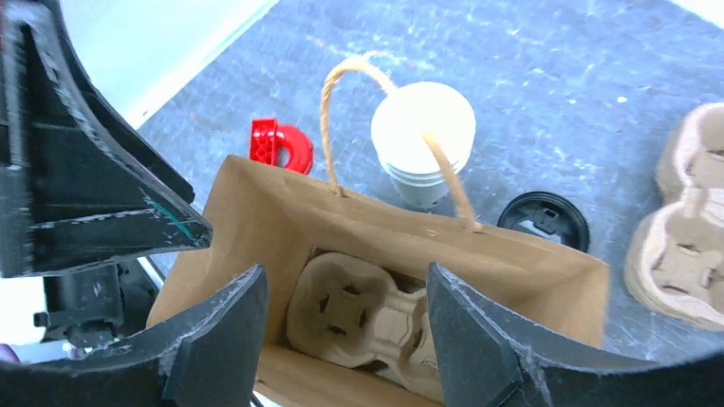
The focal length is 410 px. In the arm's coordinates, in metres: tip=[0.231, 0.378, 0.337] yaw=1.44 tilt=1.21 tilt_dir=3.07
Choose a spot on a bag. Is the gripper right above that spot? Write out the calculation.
Bag: at (284, 215)
Where the gripper would land: (394, 330)
Gap right in the image ≈ -0.083 m
Gap up in the image ≈ 0.087 m
Image right, in the arm's axes = (cos(yaw), sin(yaw)) = (cos(1.44), sin(1.44)) = (0.130, 0.991)
Image up, in the arm's axes = (-sin(yaw), cos(yaw)) = (-0.991, 0.130)
Move = gap right × image right + gap up × image up = -0.083 × (0.130, 0.991) + 0.087 × (-0.991, 0.130) = (-0.097, -0.071) m
Goal = tip + move = (0.231, 0.378) + (-0.097, -0.071) = (0.134, 0.307) m
Distance to move = √((-0.097)² + (-0.071)²) = 0.120 m
Lined up (within 0.02 m)? 0.120 ≥ 0.02, so no
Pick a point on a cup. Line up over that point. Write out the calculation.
Cup: at (427, 106)
Where the gripper would land: (394, 330)
Gap right in the image ≈ 0.041 m
Gap up in the image ≈ 0.186 m
Image right, in the arm's axes = (cos(yaw), sin(yaw)) = (cos(1.44), sin(1.44)) = (0.130, 0.991)
Image up, in the arm's axes = (-sin(yaw), cos(yaw)) = (-0.991, 0.130)
Move = gap right × image right + gap up × image up = 0.041 × (0.130, 0.991) + 0.186 × (-0.991, 0.130) = (-0.179, 0.065) m
Goal = tip + move = (0.231, 0.378) + (-0.179, 0.065) = (0.052, 0.443) m
Distance to move = √((-0.179)² + 0.065²) = 0.190 m
Lined up to begin with (within 0.02 m)? 0.190 ≥ 0.02, so no
